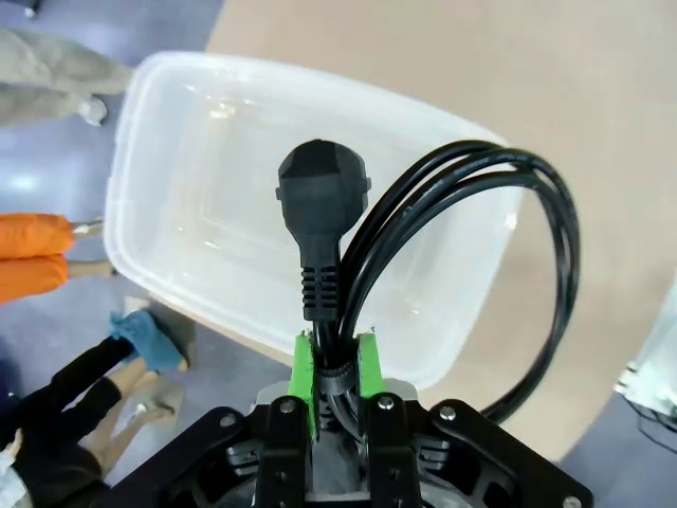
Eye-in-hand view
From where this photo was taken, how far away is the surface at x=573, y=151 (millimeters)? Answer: 325 mm.
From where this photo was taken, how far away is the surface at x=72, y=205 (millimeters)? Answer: 1567 mm.
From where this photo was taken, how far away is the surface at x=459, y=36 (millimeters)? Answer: 321 mm.
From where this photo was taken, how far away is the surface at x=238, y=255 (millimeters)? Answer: 404 mm.
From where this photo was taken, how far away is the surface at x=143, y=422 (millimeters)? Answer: 1636 mm.
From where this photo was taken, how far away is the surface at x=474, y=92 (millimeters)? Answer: 333 mm.
